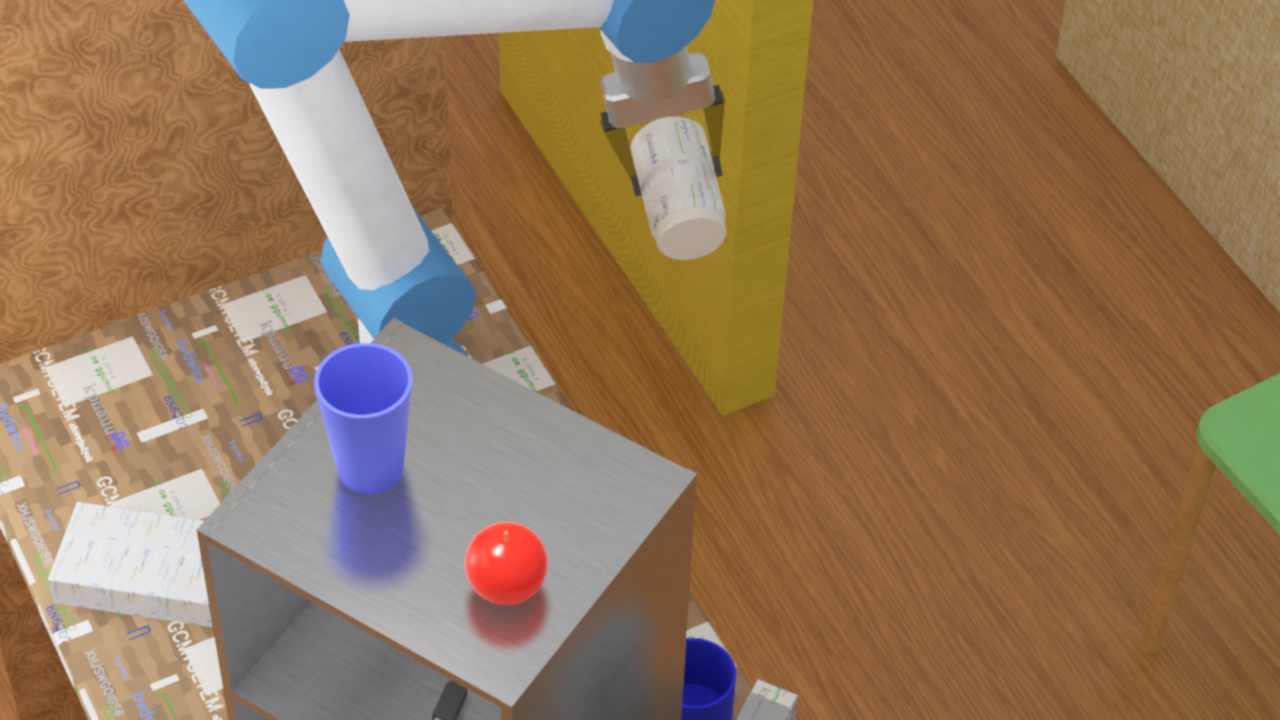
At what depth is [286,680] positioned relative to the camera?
2.26 meters

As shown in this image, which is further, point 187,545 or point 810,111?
point 810,111

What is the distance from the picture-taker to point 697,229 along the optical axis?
2.71 meters

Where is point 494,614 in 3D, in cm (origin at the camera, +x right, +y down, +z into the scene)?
(-10.9, 19.0, 204.8)

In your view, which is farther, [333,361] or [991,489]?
[991,489]

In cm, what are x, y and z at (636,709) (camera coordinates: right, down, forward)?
(-0.3, 29.0, 227.5)

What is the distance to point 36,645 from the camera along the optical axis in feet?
10.25

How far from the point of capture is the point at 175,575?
255.7cm

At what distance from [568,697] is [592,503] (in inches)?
5.90

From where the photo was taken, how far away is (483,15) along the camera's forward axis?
2.36 meters

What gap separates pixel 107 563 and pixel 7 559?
18.50 inches

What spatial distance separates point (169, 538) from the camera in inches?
101.73

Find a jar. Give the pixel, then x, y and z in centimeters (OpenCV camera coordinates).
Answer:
[679,188], at (3.9, -17.0, 271.3)

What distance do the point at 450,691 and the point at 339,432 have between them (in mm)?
299

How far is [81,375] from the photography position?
276.0cm

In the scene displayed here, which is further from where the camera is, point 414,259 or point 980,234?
point 980,234

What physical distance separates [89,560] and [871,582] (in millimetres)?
1393

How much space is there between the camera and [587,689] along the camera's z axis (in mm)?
2135

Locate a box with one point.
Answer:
(131, 565)
